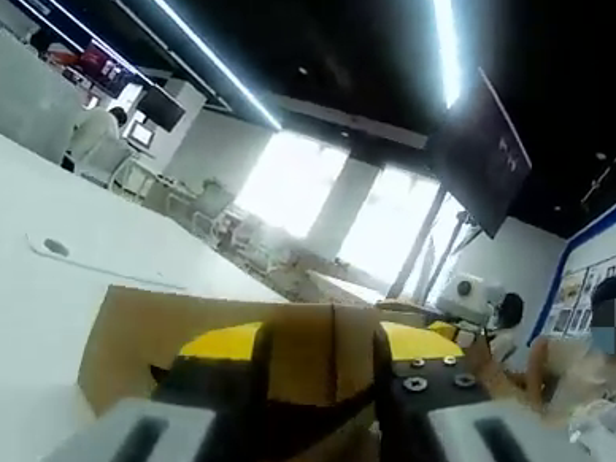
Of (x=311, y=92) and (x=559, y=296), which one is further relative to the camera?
(x=311, y=92)

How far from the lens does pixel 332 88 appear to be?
3811mm

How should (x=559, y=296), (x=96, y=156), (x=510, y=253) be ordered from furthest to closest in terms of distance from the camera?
(x=510, y=253)
(x=559, y=296)
(x=96, y=156)

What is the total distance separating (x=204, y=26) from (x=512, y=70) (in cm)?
347.6

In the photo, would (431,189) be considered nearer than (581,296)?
No

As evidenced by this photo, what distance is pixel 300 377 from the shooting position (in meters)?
0.117

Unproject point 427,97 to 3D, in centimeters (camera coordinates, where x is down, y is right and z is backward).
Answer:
(-136.0, 125.9, -311.9)

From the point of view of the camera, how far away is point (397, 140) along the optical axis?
418.7cm

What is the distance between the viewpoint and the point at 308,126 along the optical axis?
5.209 m

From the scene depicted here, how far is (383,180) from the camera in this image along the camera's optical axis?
4899mm

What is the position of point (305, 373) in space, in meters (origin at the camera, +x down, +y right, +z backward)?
(0.054, -0.001, -0.117)

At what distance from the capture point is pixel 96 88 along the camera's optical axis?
8.372ft

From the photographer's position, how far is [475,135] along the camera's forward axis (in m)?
0.853

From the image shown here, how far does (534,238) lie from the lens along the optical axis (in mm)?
3872

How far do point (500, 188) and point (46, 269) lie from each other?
4.008ft

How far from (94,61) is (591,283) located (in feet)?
17.499

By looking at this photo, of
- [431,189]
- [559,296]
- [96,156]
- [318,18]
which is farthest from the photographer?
[431,189]

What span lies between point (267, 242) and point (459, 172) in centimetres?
407.2

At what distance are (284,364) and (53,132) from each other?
3.572 feet

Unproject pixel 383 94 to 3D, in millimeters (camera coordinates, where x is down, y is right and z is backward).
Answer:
(-1513, 851, -3448)

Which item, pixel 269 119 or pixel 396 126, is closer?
pixel 396 126

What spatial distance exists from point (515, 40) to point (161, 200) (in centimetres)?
383.3

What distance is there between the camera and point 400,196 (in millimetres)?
4745
